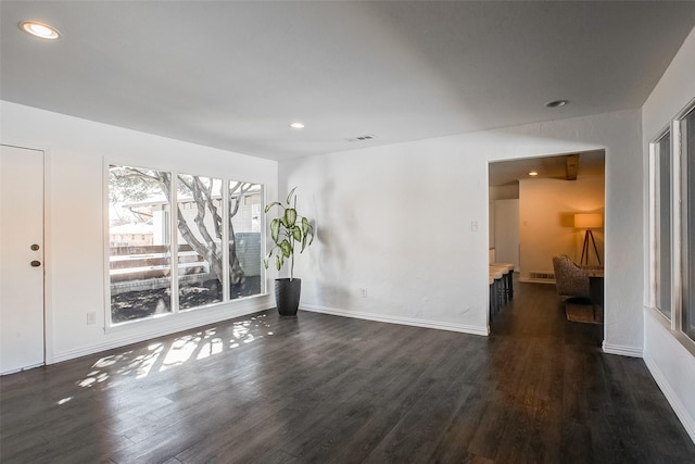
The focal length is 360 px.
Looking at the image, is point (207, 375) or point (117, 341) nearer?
point (207, 375)

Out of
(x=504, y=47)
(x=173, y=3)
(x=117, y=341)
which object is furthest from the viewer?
(x=117, y=341)

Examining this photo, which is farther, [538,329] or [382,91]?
[538,329]

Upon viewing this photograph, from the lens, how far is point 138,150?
13.4 ft

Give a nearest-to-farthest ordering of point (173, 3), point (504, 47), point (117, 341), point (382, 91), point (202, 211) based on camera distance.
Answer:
point (173, 3) < point (504, 47) < point (382, 91) < point (117, 341) < point (202, 211)

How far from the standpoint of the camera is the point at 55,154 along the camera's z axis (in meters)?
3.46

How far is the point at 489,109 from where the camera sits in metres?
3.44

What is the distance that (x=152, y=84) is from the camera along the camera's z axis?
278 centimetres

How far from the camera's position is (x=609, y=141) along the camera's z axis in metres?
3.54

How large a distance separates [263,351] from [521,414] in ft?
7.84

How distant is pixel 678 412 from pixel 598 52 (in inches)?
94.2

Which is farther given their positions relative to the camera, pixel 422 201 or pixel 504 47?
pixel 422 201

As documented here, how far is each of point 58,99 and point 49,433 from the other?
261 centimetres

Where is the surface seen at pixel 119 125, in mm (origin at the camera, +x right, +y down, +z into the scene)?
(-2434, -1139, 3834)

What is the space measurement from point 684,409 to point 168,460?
309cm

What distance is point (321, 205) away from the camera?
5.46m

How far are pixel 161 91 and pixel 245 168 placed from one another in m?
2.49

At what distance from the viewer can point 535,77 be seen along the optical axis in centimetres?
272

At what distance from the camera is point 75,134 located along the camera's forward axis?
3580mm

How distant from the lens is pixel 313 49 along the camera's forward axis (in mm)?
2281

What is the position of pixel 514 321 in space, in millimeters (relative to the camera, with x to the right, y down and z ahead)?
(2222, 1187, 4777)

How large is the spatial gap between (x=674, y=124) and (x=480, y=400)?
7.70 ft

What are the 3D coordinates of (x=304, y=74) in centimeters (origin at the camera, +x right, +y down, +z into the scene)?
(-32, -116, 264)
